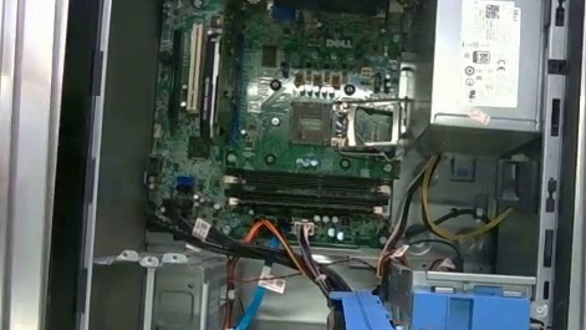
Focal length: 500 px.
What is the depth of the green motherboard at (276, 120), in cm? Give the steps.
Physical size ≈ 24.4 cm
Edges: (156, 109), (400, 132)
Apparent size = √((400 - 156)² + (132 - 109)²) = 245 px
Depth = focal length × physical size / apparent size = 500 × 24.4 / 245 = 49.8 cm
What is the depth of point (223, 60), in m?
0.43
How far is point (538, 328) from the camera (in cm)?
34.1
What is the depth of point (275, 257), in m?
0.44
